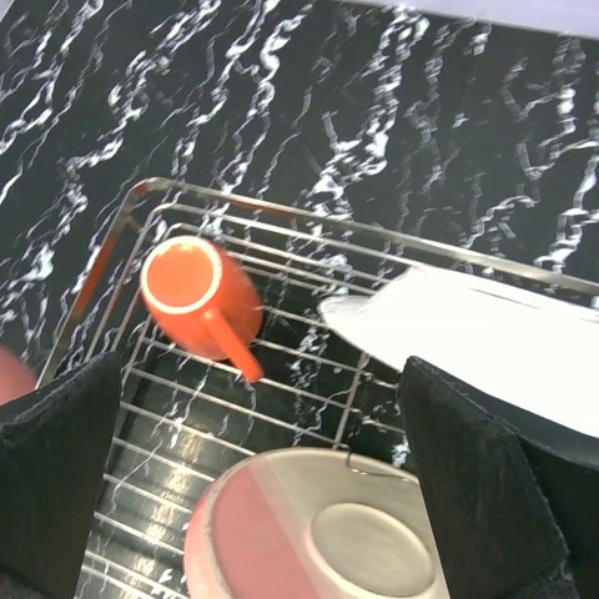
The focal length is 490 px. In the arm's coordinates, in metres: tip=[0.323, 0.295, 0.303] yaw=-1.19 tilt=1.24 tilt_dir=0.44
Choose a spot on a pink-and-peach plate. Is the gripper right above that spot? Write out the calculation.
Pink-and-peach plate: at (318, 530)
Spot straight below the gripper: (319, 448)
Error right in the picture ≈ 0.006 m
Error up in the picture ≈ -0.056 m
Picture right, in the arm's axes = (cos(yaw), sin(yaw)) = (cos(-1.19), sin(-1.19)) = (0.372, -0.928)
Picture up, in the arm's axes = (-sin(yaw), cos(yaw)) = (0.928, 0.372)
Move = error right × picture right + error up × picture up = 0.006 × (0.372, -0.928) + (-0.056) × (0.928, 0.372) = (-0.050, -0.026) m
Target = tip + move = (0.323, 0.295) + (-0.050, -0.026) = (0.273, 0.269) m
Distance to move = √((-0.050)² + (-0.026)²) = 0.056 m
Lined up (within 0.02 m)? 0.056 ≥ 0.02, so no
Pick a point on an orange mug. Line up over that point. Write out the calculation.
Orange mug: at (200, 290)
Spot straight below the gripper: (319, 448)
Error right in the picture ≈ -0.067 m
Error up in the picture ≈ 0.094 m
Picture right, in the arm's axes = (cos(yaw), sin(yaw)) = (cos(-1.19), sin(-1.19)) = (0.372, -0.928)
Picture up, in the arm's axes = (-sin(yaw), cos(yaw)) = (0.928, 0.372)
Move = error right × picture right + error up × picture up = -0.067 × (0.372, -0.928) + 0.094 × (0.928, 0.372) = (0.062, 0.097) m
Target = tip + move = (0.323, 0.295) + (0.062, 0.097) = (0.385, 0.392) m
Distance to move = √(0.062² + 0.097²) = 0.115 m
Lined up already (within 0.02 m)? 0.115 ≥ 0.02, so no
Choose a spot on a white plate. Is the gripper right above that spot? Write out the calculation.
White plate: at (493, 331)
Spot straight below the gripper: (319, 448)
Error right in the picture ≈ 0.099 m
Error up in the picture ≈ 0.037 m
Picture right, in the arm's axes = (cos(yaw), sin(yaw)) = (cos(-1.19), sin(-1.19)) = (0.372, -0.928)
Picture up, in the arm's axes = (-sin(yaw), cos(yaw)) = (0.928, 0.372)
Move = error right × picture right + error up × picture up = 0.099 × (0.372, -0.928) + 0.037 × (0.928, 0.372) = (0.071, -0.078) m
Target = tip + move = (0.323, 0.295) + (0.071, -0.078) = (0.394, 0.217) m
Distance to move = √(0.071² + (-0.078)²) = 0.105 m
Lined up (within 0.02 m)? 0.105 ≥ 0.02, so no
